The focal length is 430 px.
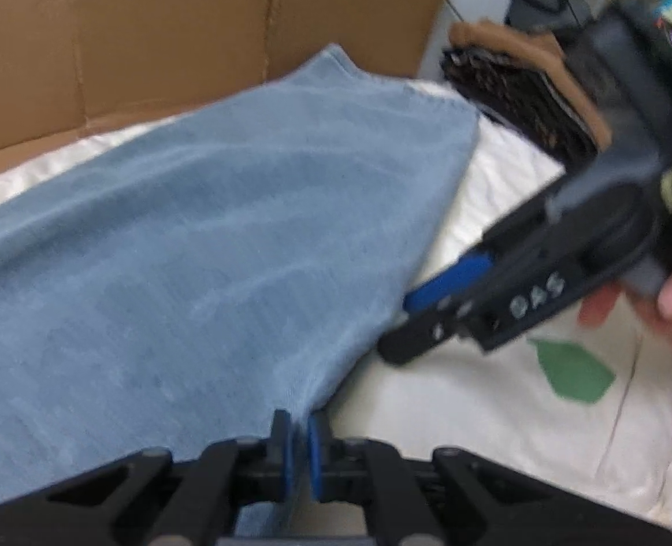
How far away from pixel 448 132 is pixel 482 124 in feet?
0.324

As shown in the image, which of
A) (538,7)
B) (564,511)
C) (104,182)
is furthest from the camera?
(538,7)

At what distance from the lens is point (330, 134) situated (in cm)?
35.4

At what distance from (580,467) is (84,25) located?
548 millimetres

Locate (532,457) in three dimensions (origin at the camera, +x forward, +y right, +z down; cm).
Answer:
(18.4, 10.2, 9.1)

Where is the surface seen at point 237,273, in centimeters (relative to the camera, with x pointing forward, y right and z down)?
(22.5, -5.3, 0.0)

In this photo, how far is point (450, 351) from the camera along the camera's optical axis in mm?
228

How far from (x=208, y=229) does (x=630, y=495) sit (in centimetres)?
29.3

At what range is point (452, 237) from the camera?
0.298 meters

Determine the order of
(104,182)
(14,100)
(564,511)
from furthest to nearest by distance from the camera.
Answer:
1. (14,100)
2. (104,182)
3. (564,511)

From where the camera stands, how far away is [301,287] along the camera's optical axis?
224 mm

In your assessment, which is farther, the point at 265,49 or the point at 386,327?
the point at 265,49

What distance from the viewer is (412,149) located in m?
0.362

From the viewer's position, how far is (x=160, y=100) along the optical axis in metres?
0.427

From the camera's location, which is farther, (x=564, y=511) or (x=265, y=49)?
(x=265, y=49)

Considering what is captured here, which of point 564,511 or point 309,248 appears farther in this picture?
point 309,248

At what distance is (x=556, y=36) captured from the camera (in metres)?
0.577

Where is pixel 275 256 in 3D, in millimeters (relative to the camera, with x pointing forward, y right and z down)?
(239, -34, -9)

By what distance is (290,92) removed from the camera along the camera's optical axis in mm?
411

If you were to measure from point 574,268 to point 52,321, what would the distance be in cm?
24.0

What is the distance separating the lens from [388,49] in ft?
1.659

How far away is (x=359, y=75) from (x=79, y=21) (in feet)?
1.061

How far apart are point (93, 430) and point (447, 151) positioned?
351 millimetres
